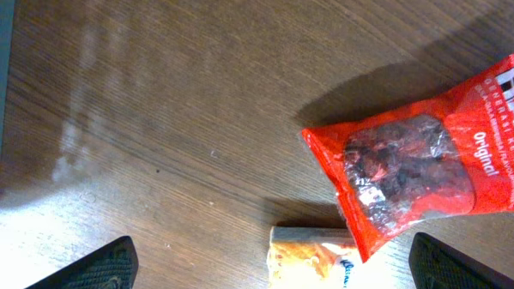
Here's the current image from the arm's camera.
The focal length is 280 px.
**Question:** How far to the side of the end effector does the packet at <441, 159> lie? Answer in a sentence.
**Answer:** To be in line with the packet at <441, 159>, the fingertips should slide 4.4 inches right.

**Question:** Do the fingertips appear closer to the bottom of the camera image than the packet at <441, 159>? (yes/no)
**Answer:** Yes.

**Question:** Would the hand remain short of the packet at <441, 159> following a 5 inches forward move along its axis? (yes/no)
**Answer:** no

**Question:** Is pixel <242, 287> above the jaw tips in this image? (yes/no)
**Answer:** No.

